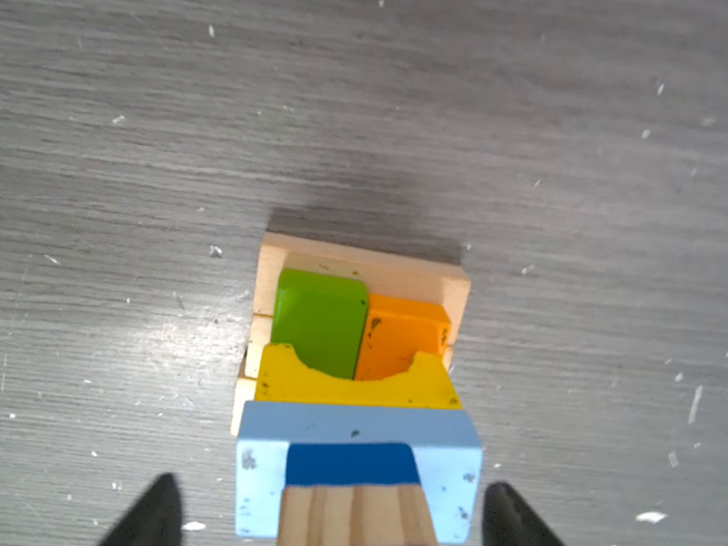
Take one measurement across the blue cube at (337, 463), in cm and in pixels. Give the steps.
Real span ~ 2.9 cm
Edges: (286, 465), (416, 462)
Span in the image = sqrt((416 - 286)**2 + (465 - 462)**2) = 130 px
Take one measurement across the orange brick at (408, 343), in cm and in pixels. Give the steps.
Real span ~ 2.8 cm
Edges: (363, 335), (446, 350)
Span in the image = sqrt((446 - 363)**2 + (350 - 335)**2) = 84 px
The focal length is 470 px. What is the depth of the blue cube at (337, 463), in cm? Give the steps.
Depth = focal length * real span / span in the image = 470 * 2.9 / 130 = 10.5 cm
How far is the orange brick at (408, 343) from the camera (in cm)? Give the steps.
Depth = focal length * real span / span in the image = 470 * 2.8 / 84 = 15.7 cm
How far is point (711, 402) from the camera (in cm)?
19.7
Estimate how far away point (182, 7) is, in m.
0.151
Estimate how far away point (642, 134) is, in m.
0.165
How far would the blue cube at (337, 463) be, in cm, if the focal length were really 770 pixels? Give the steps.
Depth = focal length * real span / span in the image = 770 * 2.9 / 130 = 17.2 cm
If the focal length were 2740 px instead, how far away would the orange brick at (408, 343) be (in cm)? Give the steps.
Depth = focal length * real span / span in the image = 2740 * 2.8 / 84 = 91.3 cm
